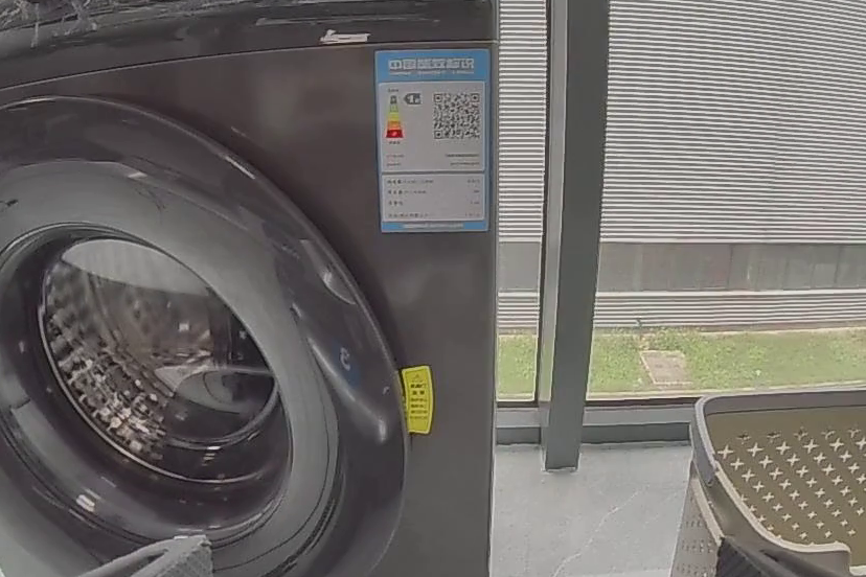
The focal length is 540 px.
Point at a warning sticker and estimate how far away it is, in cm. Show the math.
Location: (431, 112)
Opposite edges: (432, 50), (432, 230)
Span in pixels = 230 - 50 = 180 px
Physical span: about 10.8 cm
Distance from the camera = focal length * physical span / span in pixels = 540 * 10.8 / 180 = 32.4 cm
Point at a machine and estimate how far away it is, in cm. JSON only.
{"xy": [173, 145], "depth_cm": 32.5}
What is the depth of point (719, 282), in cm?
100.6
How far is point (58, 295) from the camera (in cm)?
43.6
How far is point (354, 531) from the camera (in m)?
0.424
